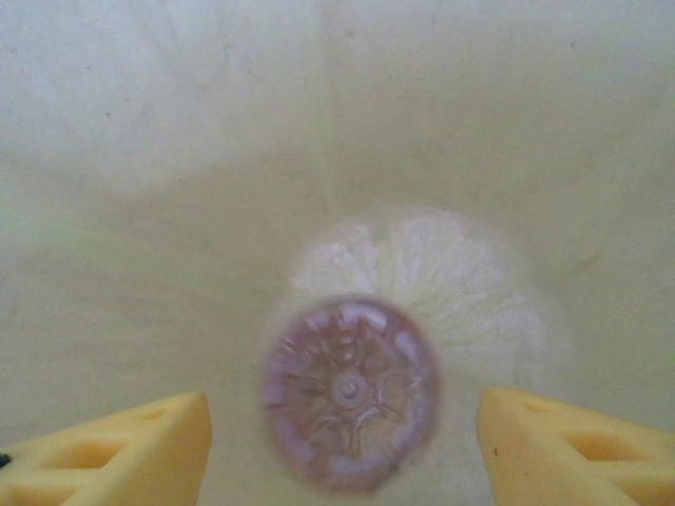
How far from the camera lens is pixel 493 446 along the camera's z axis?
8.6 cm

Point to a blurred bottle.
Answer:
(348, 395)

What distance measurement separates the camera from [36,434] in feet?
0.456

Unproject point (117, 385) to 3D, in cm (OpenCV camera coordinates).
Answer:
(-9.4, 5.6, 17.3)

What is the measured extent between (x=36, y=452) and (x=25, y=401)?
0.093 metres

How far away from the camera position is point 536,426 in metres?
0.071

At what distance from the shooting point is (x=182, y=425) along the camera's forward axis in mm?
79

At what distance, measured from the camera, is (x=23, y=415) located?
13.5cm

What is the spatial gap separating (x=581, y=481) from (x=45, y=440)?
0.084m

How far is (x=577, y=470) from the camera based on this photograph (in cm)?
5.8

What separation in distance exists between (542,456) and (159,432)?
0.210 feet

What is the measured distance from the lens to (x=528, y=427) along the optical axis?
71 millimetres

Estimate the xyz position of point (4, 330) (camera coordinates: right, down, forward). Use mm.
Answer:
(-106, 25, 130)

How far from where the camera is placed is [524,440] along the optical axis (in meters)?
0.071
